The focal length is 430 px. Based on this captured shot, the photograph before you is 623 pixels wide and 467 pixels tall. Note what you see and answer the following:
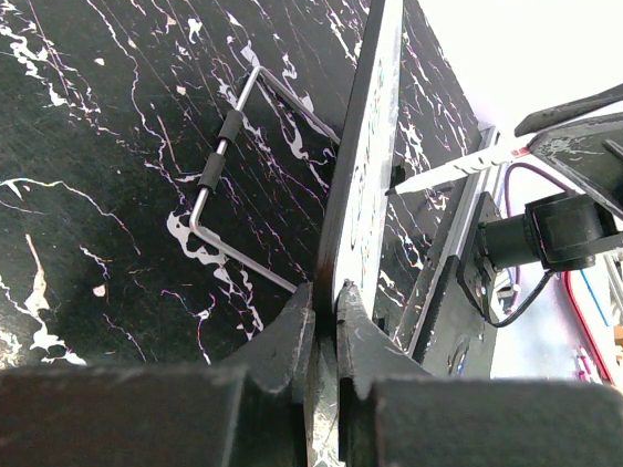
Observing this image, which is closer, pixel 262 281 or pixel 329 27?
pixel 262 281

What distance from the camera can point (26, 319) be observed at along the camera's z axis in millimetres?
184

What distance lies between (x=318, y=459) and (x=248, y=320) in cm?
10.3

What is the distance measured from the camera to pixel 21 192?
0.641 ft

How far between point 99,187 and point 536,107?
698 mm

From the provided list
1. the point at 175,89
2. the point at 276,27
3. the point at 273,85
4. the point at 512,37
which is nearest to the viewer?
the point at 175,89

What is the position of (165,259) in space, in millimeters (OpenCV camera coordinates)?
(-79, 14, 237)

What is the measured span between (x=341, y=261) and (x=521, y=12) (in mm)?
679

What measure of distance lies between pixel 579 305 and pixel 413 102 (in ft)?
1.892

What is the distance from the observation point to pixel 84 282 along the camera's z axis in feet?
0.670

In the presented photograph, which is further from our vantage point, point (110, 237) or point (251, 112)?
point (251, 112)

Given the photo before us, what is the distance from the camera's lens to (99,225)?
0.216m

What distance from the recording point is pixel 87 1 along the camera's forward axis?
0.801 ft

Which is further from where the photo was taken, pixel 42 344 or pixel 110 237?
pixel 110 237

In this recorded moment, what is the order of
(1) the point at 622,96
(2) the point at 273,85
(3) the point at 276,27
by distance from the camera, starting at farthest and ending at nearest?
(3) the point at 276,27 → (2) the point at 273,85 → (1) the point at 622,96

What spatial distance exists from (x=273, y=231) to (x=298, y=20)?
213 mm

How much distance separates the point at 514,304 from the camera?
0.590m

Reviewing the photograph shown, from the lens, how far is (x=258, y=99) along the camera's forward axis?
32.6 centimetres

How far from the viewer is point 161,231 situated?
24.0 centimetres

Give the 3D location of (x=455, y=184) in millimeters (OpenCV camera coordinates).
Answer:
(193, -66, 572)

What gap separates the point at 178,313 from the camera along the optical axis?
0.769 ft

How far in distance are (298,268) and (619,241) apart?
1.203 ft

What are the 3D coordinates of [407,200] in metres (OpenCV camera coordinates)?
(0.103, -0.035, 0.457)
